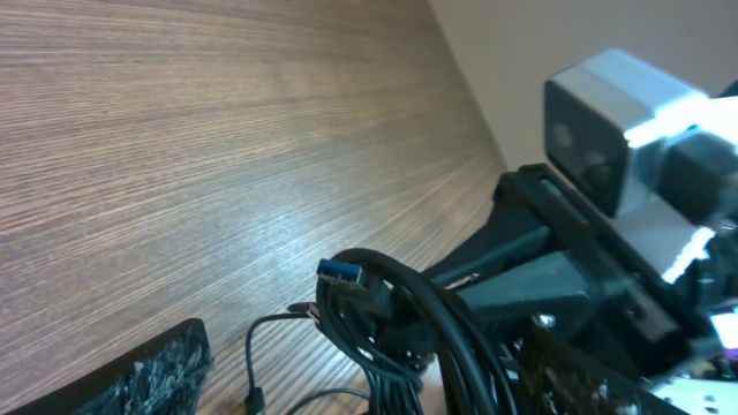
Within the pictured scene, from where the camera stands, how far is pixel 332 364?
0.337 metres

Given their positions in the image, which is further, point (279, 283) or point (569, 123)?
point (279, 283)

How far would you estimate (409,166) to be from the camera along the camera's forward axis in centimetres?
54.7

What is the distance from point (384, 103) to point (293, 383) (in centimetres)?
39.6

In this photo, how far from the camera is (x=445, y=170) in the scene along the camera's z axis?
629 mm

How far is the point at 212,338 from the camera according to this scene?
0.268m

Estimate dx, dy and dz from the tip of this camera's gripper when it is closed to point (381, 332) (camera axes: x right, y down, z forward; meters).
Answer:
(0.005, 0.014, 0.047)

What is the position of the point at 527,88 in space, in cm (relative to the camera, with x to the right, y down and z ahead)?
(34.0, -26.0, 80.1)

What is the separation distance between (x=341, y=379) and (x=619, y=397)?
0.311 metres

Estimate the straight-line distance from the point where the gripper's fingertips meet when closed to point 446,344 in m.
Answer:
0.032

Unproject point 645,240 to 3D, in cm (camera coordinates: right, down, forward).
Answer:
(9.8, 1.1, 13.2)

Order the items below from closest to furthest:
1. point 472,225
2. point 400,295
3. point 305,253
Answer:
1. point 400,295
2. point 305,253
3. point 472,225

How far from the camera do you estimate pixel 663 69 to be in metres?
0.677

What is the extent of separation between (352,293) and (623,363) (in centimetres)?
10.6

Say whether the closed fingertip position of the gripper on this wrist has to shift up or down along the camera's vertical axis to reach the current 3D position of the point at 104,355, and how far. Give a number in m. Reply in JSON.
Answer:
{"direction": "down", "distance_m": 0.053}

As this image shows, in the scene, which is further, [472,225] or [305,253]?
[472,225]

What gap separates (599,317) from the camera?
0.145m

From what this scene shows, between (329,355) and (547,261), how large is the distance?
248 millimetres

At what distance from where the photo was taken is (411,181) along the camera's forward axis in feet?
1.760

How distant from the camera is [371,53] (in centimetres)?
57.4

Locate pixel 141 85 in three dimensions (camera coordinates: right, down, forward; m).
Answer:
(-0.178, -0.096, 0.289)

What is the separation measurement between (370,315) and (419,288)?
2.7 cm

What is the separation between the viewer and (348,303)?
14.0 centimetres

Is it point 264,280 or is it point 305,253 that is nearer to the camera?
point 264,280

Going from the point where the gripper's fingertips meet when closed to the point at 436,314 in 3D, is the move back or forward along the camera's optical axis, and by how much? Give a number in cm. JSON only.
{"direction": "forward", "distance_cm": 2.2}

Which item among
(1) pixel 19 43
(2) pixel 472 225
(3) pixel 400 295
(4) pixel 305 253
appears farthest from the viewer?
(2) pixel 472 225

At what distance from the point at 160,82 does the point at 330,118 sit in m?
0.191
